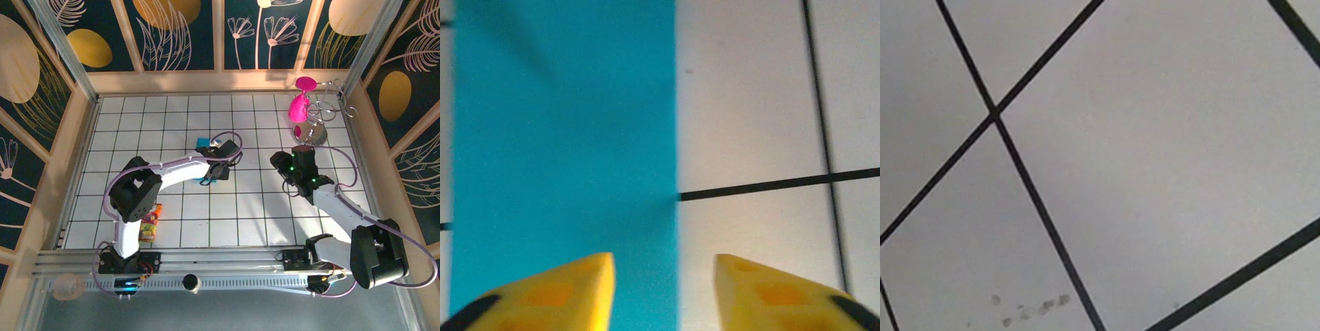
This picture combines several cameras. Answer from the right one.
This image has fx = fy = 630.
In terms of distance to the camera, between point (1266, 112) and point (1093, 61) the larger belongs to point (1093, 61).
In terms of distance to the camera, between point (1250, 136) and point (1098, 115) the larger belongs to point (1098, 115).
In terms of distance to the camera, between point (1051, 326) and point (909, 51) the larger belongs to point (909, 51).
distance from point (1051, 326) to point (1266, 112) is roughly 10.0 cm
